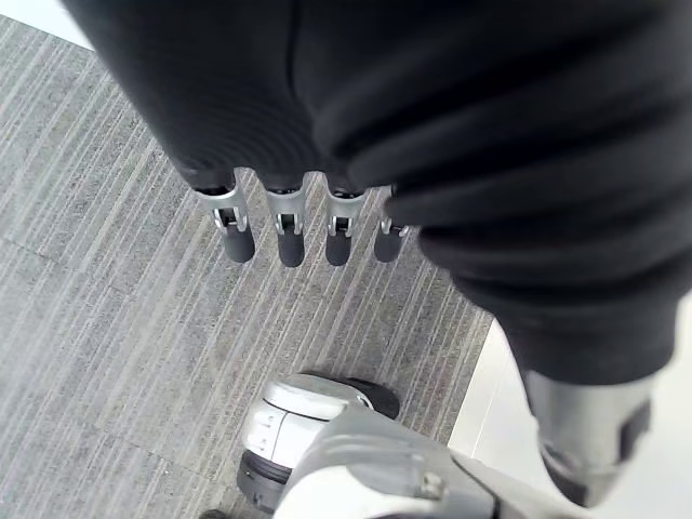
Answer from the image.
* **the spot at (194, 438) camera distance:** 560 mm
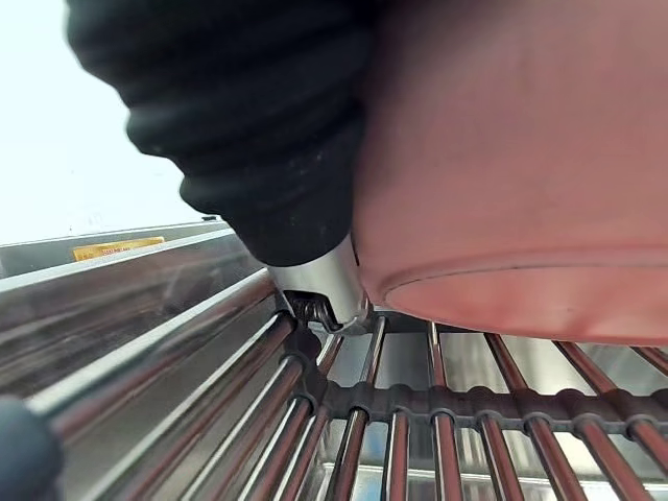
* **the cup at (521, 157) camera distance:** 66 mm
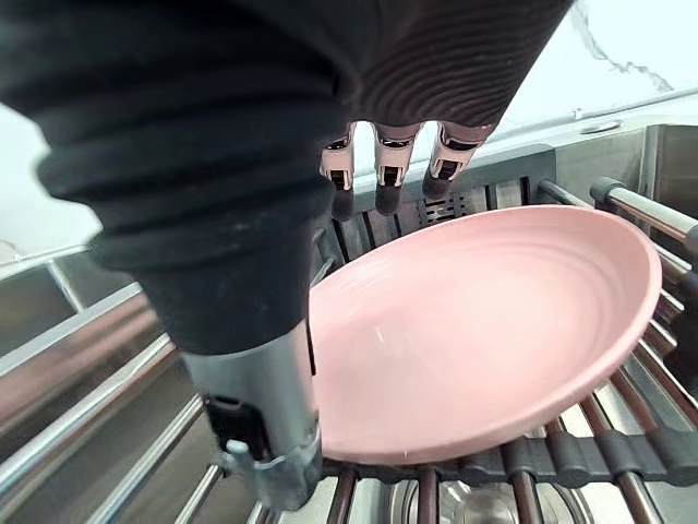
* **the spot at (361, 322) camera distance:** 225 mm
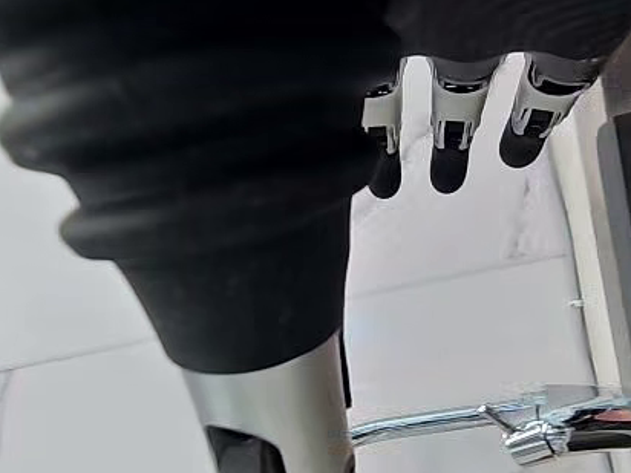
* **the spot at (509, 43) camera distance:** 81 mm
